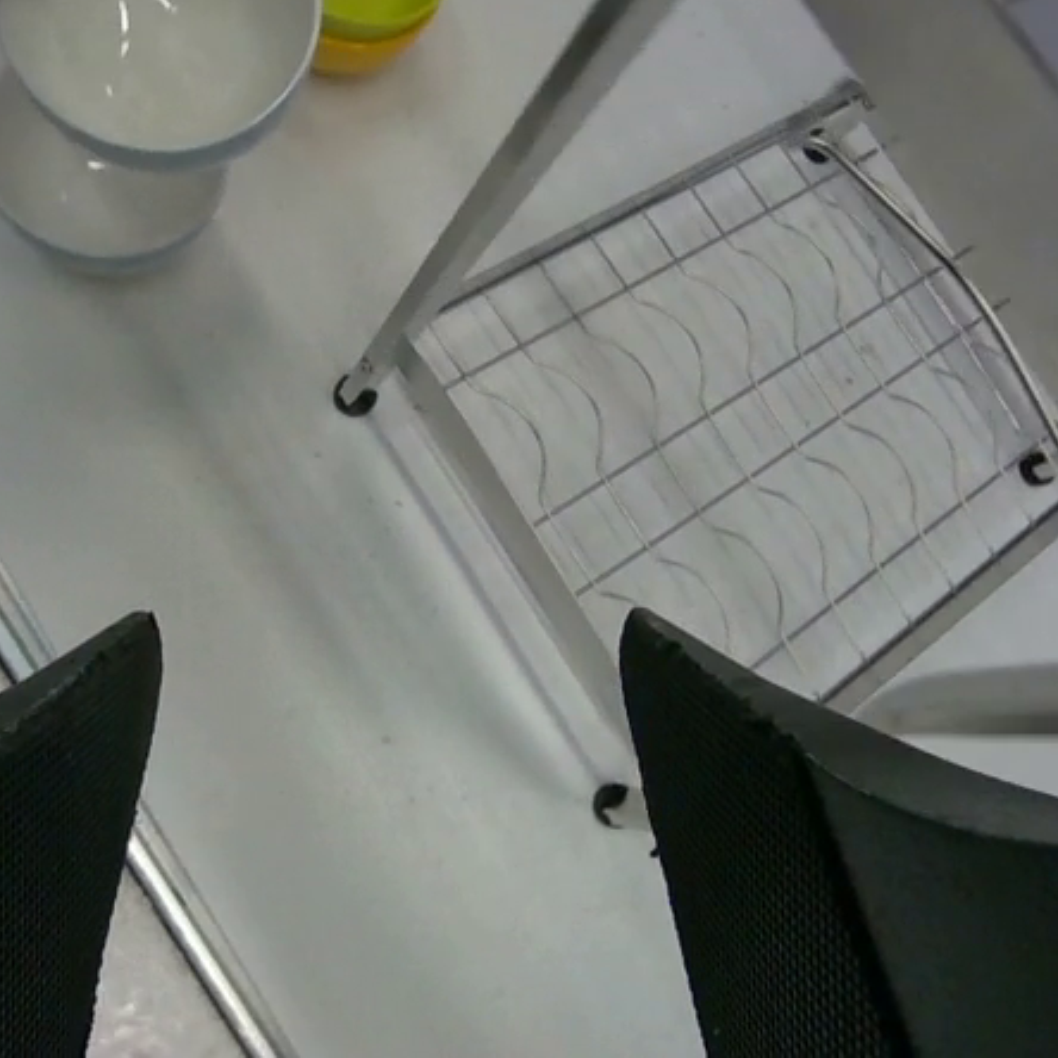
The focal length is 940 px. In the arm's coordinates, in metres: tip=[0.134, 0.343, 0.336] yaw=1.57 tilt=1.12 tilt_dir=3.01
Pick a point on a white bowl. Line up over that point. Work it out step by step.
White bowl: at (167, 55)
Going straight down, the gripper lands at: (227, 685)
Error right in the picture ≈ -0.045 m
Error up in the picture ≈ 0.247 m
Picture right, in the arm's axes = (cos(yaw), sin(yaw)) = (cos(1.57), sin(1.57)) = (0.001, 1.000)
Picture up, in the arm's axes = (-sin(yaw), cos(yaw)) = (-1.000, 0.001)
Move = error right × picture right + error up × picture up = -0.045 × (0.001, 1.000) + 0.247 × (-1.000, 0.001) = (-0.247, -0.045) m
Target = tip + move = (0.134, 0.343) + (-0.247, -0.045) = (-0.113, 0.298) m
Distance to move = √((-0.247)² + (-0.045)²) = 0.251 m
Already lined up (within 0.02 m)? 0.251 ≥ 0.02, so no
